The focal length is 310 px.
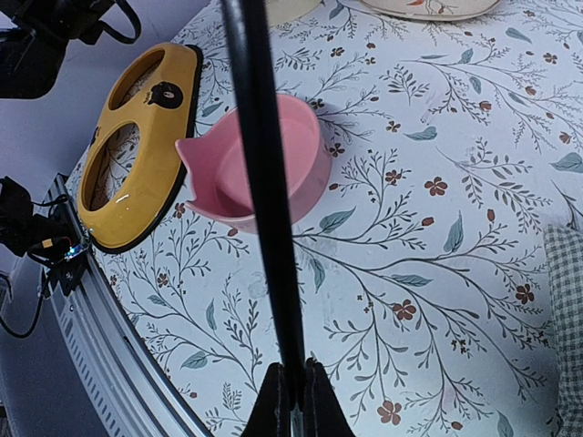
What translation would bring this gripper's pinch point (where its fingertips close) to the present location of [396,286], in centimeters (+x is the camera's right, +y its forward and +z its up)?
(7.1, 11.3, 0.3)

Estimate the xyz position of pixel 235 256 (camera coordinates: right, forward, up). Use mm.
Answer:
(-51, 270, -35)

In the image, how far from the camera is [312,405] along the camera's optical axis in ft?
0.223

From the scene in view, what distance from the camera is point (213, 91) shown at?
377mm

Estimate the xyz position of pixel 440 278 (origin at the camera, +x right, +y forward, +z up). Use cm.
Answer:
(10.2, 19.6, -4.2)

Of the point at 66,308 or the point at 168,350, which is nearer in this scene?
the point at 168,350

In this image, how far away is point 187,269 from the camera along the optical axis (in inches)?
11.30

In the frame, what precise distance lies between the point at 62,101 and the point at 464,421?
2.461 ft

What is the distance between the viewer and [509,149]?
202 mm

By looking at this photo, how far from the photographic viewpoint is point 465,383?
0.532 ft

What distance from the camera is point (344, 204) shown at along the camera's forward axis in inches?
9.66

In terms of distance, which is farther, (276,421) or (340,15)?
(340,15)

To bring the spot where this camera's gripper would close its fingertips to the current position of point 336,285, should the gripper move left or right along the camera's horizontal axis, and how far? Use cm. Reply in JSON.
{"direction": "right", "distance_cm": 3.1}

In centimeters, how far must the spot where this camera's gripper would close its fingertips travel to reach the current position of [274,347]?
14.2

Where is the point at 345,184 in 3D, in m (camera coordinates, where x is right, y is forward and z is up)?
(0.043, 0.251, 0.027)

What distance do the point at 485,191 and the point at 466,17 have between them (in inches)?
7.47

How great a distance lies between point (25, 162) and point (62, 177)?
0.308ft

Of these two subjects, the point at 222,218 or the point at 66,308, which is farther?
the point at 66,308

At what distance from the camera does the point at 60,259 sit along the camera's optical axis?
37.3 centimetres

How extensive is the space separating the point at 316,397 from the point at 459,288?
0.159 m

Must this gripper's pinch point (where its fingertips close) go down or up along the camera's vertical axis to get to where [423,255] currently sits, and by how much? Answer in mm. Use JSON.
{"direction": "up", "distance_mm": 25}

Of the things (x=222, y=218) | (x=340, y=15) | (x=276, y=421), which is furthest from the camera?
(x=340, y=15)

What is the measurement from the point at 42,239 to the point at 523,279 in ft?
1.835

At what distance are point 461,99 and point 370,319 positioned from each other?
20.1 cm

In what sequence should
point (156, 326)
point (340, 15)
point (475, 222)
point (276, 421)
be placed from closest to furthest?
point (276, 421) → point (475, 222) → point (156, 326) → point (340, 15)

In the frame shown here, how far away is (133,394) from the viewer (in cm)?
26.0

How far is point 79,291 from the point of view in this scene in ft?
1.169
